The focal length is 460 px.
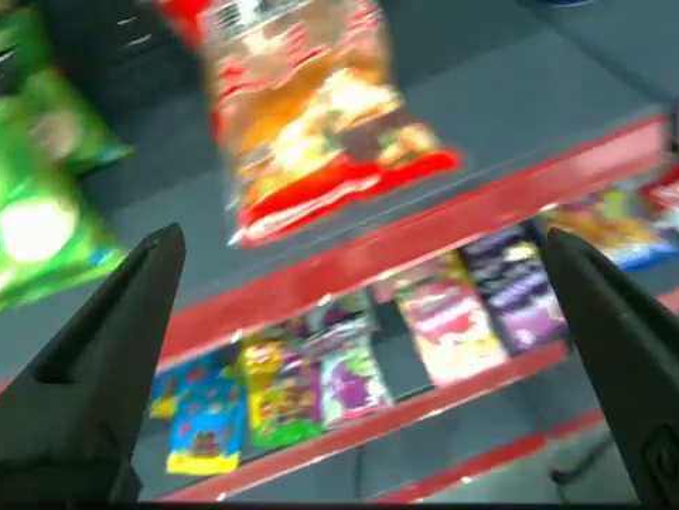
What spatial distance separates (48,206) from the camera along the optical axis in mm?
365

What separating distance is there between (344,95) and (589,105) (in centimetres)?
19.9

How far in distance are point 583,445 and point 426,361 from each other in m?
0.586

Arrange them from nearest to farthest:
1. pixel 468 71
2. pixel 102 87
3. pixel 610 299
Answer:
pixel 610 299 < pixel 468 71 < pixel 102 87

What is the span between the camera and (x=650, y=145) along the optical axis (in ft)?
1.205

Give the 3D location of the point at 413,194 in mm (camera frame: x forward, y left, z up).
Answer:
(358, -57, 46)

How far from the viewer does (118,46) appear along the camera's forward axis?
0.479 meters

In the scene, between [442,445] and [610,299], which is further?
[442,445]

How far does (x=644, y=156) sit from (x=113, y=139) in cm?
49.6

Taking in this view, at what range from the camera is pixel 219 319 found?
1.166 feet

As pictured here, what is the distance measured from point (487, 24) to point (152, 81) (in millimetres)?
359

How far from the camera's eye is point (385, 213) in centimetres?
35.6

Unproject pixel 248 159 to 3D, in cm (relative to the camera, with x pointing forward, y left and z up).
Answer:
(36.5, 7.2, 7.5)

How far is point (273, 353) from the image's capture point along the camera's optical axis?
75.4cm

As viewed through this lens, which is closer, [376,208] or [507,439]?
[376,208]

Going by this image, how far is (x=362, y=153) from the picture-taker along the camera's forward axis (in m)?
0.348

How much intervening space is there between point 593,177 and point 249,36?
11.52 inches

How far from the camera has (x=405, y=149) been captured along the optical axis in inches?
13.92

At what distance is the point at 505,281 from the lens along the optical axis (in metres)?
0.742

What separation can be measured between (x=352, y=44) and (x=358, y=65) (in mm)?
18

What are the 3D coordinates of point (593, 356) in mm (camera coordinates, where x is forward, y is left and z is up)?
(102, -56, -22)

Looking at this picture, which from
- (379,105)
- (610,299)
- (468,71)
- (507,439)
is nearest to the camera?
(610,299)

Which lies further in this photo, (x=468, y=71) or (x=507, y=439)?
(x=507, y=439)
